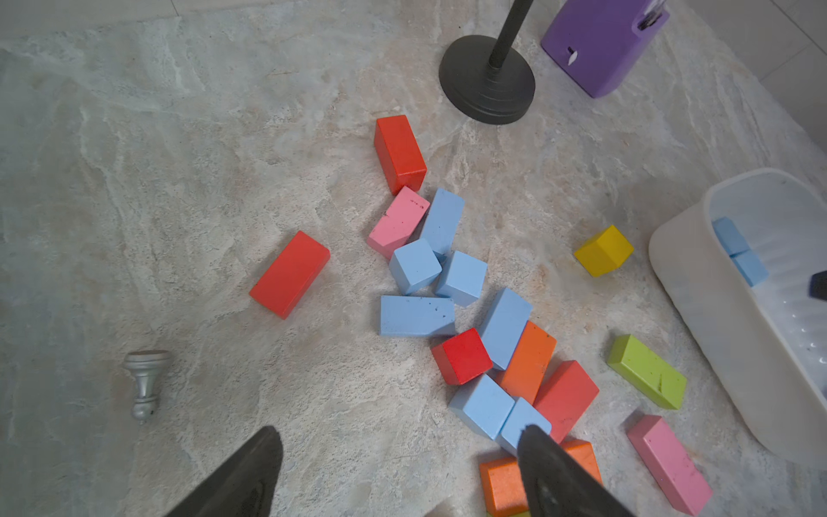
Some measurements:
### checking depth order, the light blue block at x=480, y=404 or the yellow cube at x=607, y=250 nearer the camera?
The light blue block is nearer the lens.

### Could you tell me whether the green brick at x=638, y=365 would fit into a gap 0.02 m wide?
no

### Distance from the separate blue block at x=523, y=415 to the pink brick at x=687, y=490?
That's roughly 0.149 m.

